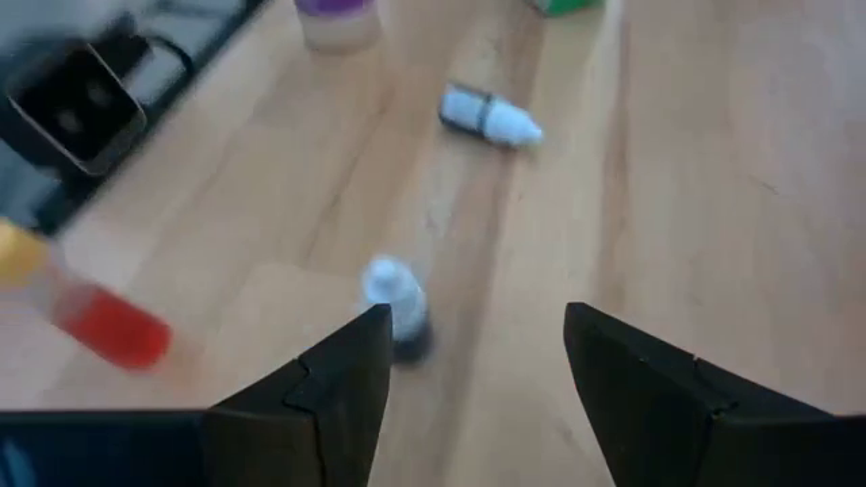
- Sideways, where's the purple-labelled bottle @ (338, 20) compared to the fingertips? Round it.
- 6 cm left
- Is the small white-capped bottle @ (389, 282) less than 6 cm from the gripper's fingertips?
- yep
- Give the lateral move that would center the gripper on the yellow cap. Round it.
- 11 cm left
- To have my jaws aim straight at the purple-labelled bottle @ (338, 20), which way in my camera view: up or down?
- up
